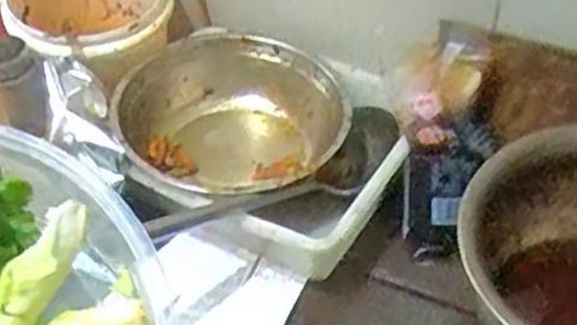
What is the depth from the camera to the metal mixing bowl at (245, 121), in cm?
87.7
